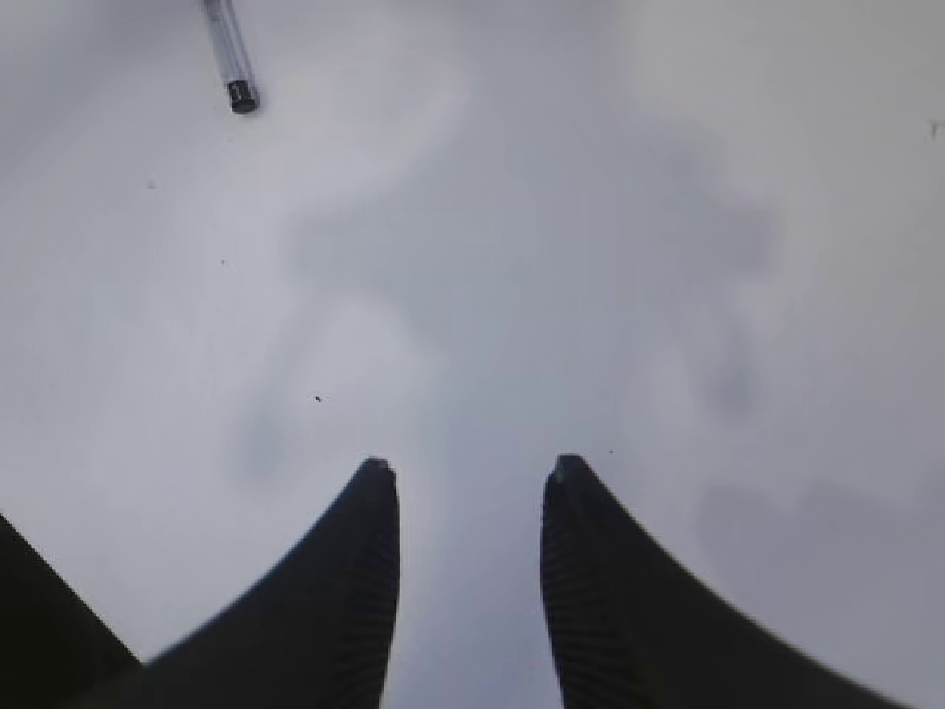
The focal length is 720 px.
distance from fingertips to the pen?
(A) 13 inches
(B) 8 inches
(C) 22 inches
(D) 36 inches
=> (B) 8 inches
